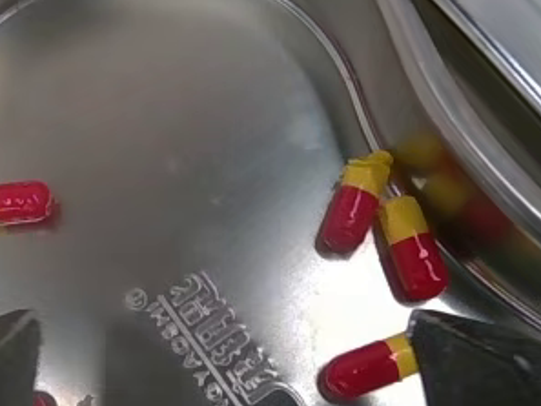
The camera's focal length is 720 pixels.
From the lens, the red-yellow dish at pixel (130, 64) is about 15 centimetres away.
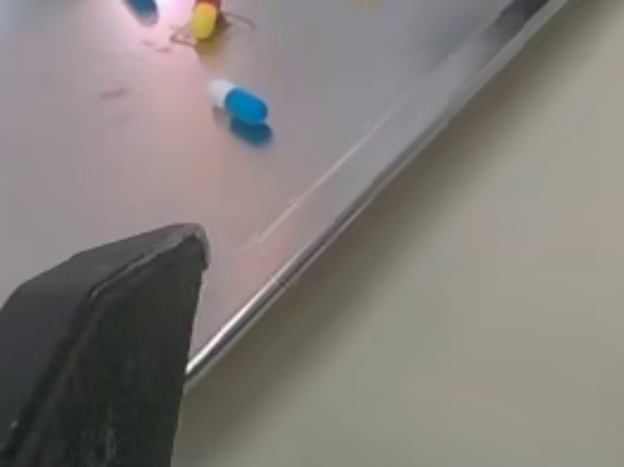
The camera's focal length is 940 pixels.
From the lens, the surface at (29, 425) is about 7 centimetres away.
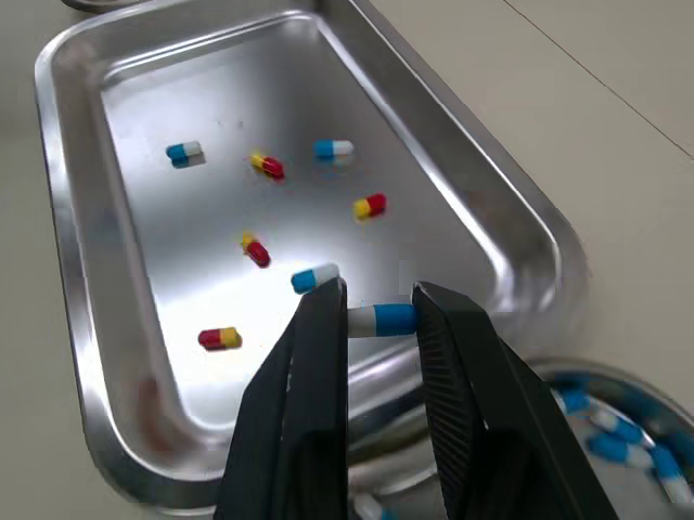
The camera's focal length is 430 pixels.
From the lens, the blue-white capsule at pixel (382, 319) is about 10 centimetres away.
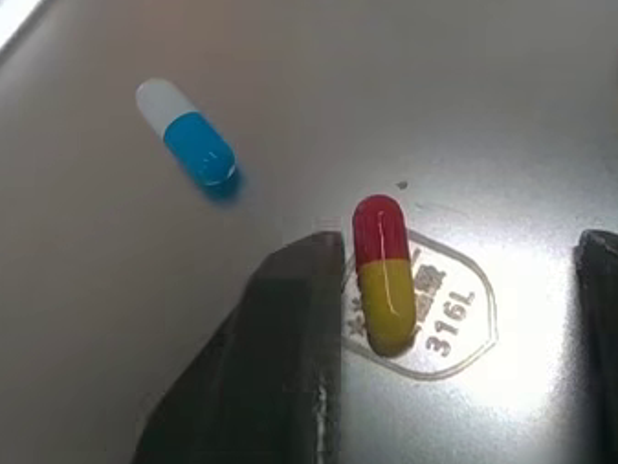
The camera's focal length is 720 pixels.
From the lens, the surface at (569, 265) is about 10 centimetres away.
